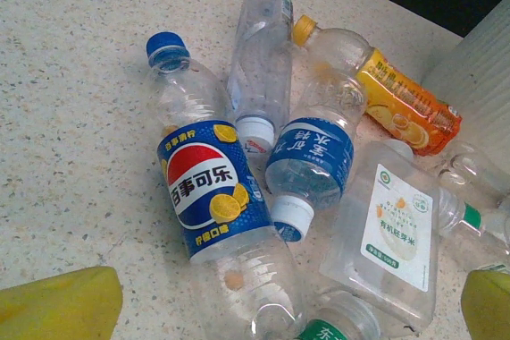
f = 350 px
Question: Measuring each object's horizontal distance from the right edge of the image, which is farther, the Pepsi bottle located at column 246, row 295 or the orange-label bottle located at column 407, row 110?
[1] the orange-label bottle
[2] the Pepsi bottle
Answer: [2] the Pepsi bottle

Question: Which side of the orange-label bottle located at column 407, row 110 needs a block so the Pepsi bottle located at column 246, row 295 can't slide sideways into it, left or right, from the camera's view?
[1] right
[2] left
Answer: [2] left

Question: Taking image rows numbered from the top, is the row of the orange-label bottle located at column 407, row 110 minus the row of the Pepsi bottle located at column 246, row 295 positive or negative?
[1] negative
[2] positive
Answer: [1] negative

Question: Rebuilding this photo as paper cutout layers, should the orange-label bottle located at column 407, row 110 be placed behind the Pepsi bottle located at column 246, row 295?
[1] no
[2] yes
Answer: [2] yes

